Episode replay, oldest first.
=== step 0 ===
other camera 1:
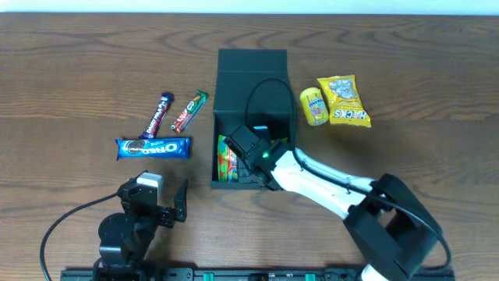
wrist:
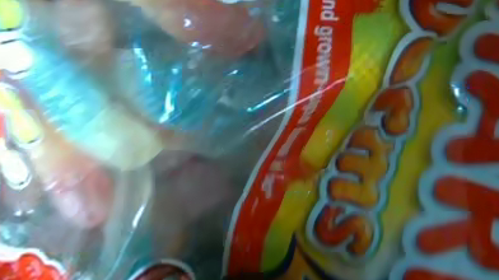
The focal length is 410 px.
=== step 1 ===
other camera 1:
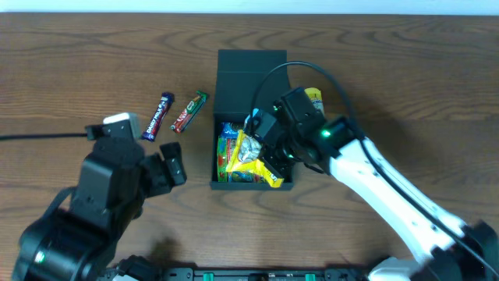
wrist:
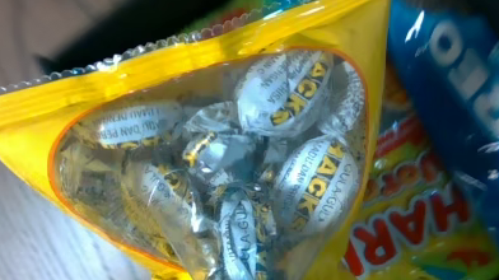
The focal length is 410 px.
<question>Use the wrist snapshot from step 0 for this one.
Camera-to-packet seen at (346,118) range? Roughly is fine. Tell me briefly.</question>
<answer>Looks like 84 millimeters.</answer>
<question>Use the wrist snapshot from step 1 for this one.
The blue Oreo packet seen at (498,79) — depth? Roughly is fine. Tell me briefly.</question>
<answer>177 millimeters from the camera.</answer>
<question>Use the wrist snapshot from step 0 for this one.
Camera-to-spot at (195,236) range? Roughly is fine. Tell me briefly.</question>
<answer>Roughly 88 millimeters from the viewpoint.</answer>
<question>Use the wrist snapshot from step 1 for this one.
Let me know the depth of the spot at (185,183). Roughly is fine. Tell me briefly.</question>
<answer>It's roughly 82 millimeters from the lens.</answer>
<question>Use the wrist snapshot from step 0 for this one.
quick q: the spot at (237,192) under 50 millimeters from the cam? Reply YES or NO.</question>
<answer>NO</answer>
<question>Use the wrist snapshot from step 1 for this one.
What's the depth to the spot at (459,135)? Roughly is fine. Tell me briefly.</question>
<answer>The depth is 184 millimeters.</answer>
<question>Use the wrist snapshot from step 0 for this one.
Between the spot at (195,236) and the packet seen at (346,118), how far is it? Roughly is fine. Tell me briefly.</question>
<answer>My estimate is 40 millimeters.</answer>
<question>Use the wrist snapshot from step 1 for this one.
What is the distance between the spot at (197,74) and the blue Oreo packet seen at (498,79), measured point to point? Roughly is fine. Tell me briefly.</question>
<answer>It's about 144 millimeters.</answer>
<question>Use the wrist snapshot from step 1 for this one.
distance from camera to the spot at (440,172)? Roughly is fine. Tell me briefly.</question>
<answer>Estimated at 198 millimeters.</answer>
